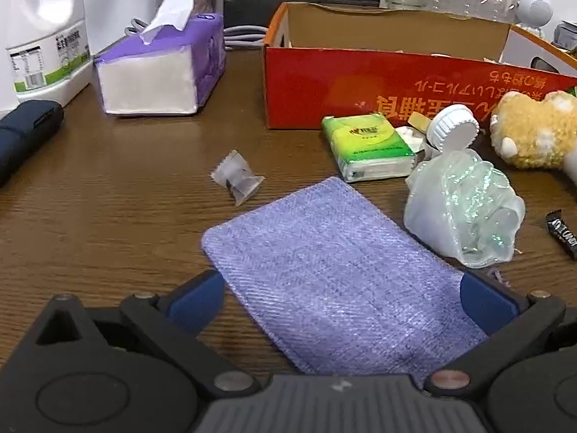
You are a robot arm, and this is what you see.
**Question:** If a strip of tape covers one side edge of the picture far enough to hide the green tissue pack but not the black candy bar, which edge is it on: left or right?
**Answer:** left

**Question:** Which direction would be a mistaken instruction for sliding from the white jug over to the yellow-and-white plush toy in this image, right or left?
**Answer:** left

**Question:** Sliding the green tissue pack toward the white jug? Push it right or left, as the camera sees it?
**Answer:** left

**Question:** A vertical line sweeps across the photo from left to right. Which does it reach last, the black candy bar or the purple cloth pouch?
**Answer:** the black candy bar

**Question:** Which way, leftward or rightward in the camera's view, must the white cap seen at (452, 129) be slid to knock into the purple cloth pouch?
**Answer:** leftward

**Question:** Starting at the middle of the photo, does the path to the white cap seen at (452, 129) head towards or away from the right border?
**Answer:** towards

